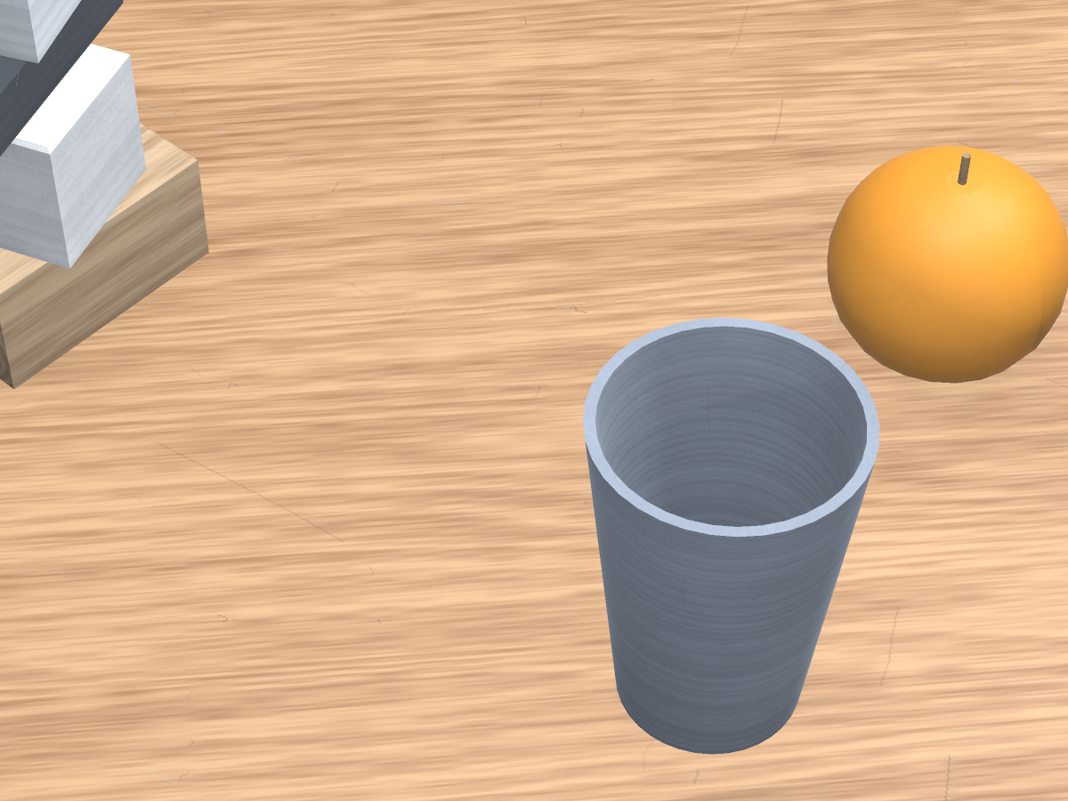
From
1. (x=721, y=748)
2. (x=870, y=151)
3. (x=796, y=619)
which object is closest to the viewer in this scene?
(x=796, y=619)

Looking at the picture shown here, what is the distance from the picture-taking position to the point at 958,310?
72.3cm

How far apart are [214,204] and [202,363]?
0.229 feet

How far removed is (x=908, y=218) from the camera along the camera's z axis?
2.384ft

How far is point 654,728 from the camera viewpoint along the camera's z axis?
2.213ft

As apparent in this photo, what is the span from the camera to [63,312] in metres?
0.760

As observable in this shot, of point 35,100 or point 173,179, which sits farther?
point 173,179

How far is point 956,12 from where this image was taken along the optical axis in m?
0.886

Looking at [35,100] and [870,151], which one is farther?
[870,151]

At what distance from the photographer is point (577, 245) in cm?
80.6

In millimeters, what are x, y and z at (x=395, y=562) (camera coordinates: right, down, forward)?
(-38, 45, 719)

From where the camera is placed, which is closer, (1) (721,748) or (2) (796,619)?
(2) (796,619)

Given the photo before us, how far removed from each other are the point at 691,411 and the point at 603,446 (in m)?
0.033

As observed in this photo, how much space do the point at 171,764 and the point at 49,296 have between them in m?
0.155

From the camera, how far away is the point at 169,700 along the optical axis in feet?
2.251

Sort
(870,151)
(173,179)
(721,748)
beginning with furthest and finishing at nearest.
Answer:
1. (870,151)
2. (173,179)
3. (721,748)

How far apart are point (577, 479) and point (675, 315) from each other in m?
0.073

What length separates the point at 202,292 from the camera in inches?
31.14

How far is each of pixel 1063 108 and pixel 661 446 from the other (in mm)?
261

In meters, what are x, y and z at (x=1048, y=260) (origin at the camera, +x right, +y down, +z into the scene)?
(0.145, -0.040, 0.730)

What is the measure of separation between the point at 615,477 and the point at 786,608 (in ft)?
0.183

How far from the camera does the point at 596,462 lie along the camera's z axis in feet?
1.999

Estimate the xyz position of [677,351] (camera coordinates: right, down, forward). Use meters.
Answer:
(0.036, -0.012, 0.643)
